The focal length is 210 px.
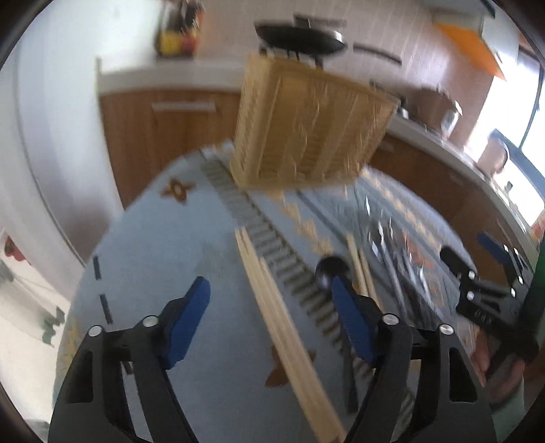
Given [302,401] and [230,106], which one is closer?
[302,401]

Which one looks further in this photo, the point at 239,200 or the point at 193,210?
the point at 239,200

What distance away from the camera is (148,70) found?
0.278m

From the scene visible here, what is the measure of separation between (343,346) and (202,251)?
0.144 meters

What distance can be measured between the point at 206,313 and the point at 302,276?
89 mm

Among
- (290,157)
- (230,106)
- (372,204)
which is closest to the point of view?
(290,157)

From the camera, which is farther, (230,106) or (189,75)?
(230,106)

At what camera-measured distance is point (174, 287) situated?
148mm

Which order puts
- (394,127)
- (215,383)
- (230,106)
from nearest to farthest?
(215,383) < (230,106) < (394,127)

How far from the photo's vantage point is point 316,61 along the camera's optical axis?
21.70 inches

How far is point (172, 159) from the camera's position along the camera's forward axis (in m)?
0.456

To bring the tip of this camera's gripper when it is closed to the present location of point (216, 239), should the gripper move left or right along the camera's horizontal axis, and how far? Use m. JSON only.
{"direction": "left", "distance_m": 0.051}

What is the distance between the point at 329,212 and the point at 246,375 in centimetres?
19.7

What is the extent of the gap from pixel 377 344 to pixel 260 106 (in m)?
0.185

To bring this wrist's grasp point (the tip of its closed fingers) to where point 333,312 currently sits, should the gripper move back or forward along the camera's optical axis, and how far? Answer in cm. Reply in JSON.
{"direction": "forward", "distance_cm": 3.3}

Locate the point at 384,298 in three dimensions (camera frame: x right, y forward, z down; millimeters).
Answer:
(113, 181, 74)

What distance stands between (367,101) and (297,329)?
0.231m

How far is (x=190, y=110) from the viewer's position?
0.372 meters

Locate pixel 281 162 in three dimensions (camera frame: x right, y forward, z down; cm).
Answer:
(1.0, 21.9, -6.8)

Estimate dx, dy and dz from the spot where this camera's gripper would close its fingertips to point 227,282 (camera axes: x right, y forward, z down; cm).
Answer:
(-3.6, 3.2, 1.1)

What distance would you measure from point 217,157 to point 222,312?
0.694 feet

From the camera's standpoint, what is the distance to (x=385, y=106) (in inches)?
7.59

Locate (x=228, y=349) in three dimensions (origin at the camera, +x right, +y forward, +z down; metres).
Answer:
(-0.031, 0.127, 0.087)

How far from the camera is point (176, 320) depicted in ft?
0.238

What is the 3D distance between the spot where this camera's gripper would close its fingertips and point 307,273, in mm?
63

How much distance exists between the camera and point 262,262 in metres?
0.182

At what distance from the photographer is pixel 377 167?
0.546 metres
